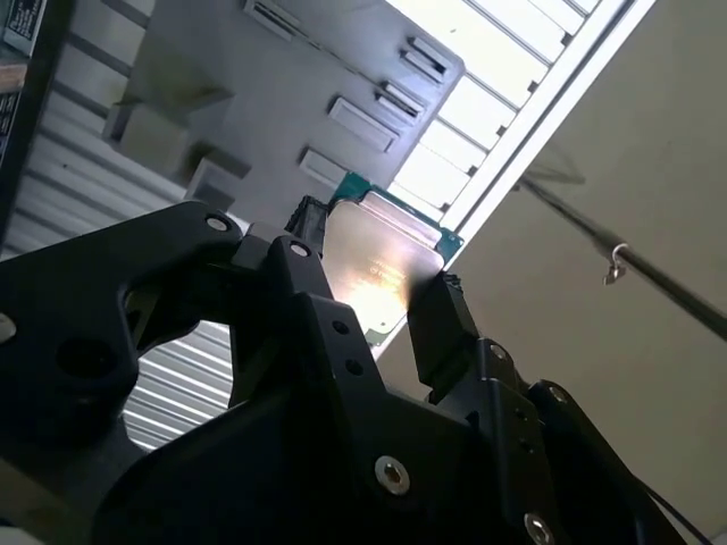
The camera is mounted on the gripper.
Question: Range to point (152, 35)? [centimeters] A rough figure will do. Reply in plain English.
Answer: I'd estimate 33 cm.

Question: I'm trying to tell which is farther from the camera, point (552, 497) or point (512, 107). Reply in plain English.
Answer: Point (512, 107), I'd say.

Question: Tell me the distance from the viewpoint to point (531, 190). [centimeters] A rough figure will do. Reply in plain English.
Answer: Its depth is about 123 cm.

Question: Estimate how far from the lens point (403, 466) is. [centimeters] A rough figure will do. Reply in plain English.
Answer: It's roughly 7 cm from the lens.

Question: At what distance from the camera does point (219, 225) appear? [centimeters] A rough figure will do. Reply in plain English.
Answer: The depth is 11 cm.

